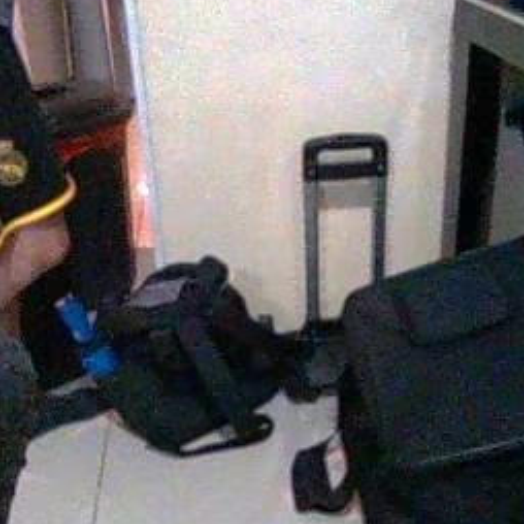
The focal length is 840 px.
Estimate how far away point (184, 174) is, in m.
1.407
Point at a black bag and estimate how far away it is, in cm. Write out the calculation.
Location: (201, 364)
Opposite edges: (138, 290), (252, 442)
Apparent size = √((252 − 138)² + (442 − 290)²) = 190 px
Real size ≈ 29.3 cm
Distance = focal length × real size / apparent size = 840 × 29.3 / 190 = 129.5 cm
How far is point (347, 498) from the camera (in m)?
1.156
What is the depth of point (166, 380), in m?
1.269
